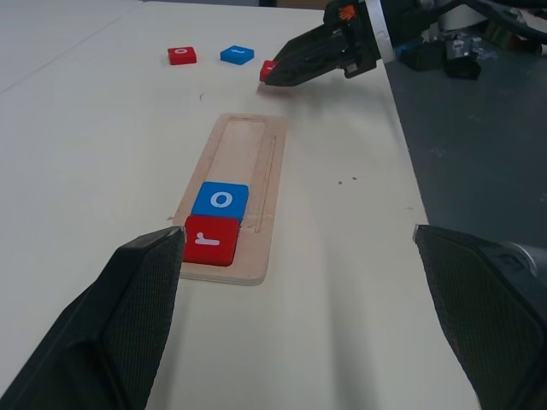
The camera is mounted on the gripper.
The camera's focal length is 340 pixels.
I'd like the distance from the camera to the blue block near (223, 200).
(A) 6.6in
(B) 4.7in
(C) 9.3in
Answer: (C)
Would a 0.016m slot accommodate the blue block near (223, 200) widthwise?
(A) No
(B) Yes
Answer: (A)
